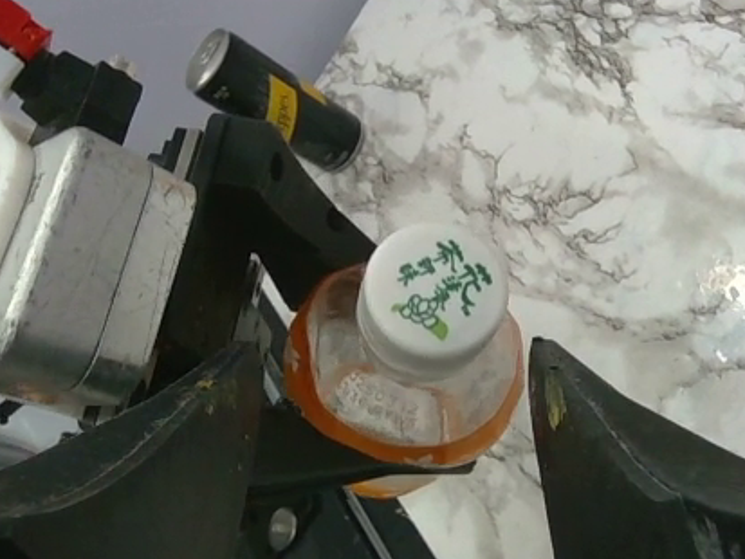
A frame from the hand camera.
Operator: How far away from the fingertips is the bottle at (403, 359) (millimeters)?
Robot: 8mm
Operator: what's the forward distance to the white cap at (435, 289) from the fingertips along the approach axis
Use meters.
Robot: 0.006m
